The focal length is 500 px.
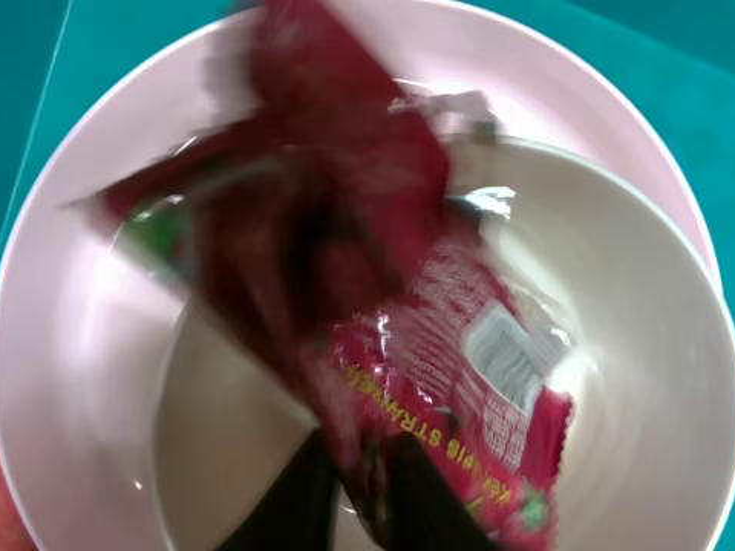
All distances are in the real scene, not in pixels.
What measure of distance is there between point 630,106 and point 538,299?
0.054 meters

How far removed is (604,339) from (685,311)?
0.087 feet

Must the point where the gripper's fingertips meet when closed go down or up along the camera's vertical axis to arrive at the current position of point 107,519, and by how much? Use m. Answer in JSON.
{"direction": "down", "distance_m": 0.031}

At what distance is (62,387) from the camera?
125 millimetres

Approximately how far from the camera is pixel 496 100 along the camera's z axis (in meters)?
0.132

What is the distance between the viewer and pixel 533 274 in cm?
13.4

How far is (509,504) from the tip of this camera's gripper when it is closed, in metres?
0.042

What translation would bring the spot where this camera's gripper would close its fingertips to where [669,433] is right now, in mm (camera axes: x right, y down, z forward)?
(73, 4, 22)

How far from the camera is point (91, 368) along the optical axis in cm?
12.9

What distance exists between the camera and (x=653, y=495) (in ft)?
0.385

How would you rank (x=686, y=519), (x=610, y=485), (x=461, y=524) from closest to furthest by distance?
(x=461, y=524) → (x=686, y=519) → (x=610, y=485)

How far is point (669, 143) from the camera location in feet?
0.485

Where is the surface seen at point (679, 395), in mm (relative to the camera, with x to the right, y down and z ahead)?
(72, 28, 115)

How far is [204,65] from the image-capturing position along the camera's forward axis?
0.117m

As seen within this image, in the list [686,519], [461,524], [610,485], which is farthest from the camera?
[610,485]

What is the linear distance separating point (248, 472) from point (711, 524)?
113 mm

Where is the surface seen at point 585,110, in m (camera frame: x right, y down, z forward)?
(0.056, -0.042, 0.128)

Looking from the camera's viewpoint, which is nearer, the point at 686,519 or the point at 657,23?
the point at 686,519

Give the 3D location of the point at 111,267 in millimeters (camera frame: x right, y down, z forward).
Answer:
(-66, -2, 128)

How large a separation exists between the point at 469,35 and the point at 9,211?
130 millimetres

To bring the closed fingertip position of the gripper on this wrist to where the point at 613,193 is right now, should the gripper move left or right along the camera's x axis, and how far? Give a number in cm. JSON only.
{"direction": "right", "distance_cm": 5.3}

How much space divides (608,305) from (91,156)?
132 millimetres

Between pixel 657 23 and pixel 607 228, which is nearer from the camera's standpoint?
pixel 607 228

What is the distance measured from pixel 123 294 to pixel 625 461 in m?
0.138

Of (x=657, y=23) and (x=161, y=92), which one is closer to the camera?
(x=161, y=92)

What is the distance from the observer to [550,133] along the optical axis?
134 millimetres

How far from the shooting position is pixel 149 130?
0.393 feet
